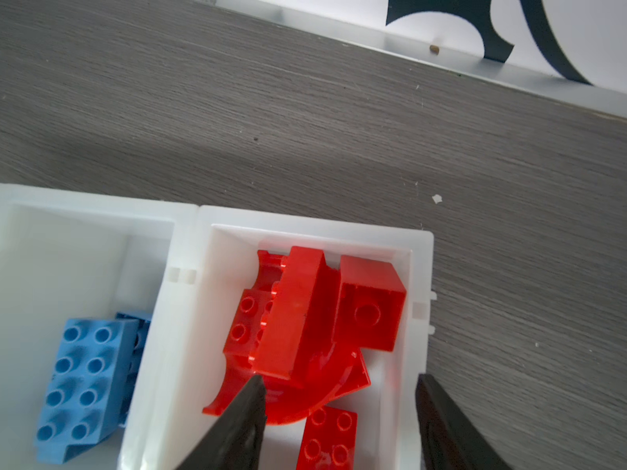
Please state whether the blue brick at [80, 412] is down or up from the white bin at [83, 255] in the image frame. -> Down
Which way — left or right — should the gripper slide to avoid the blue brick at [80, 412]? -> Right
left or right: gripper position relative to the white bin at [83, 255] in the image? -> Right
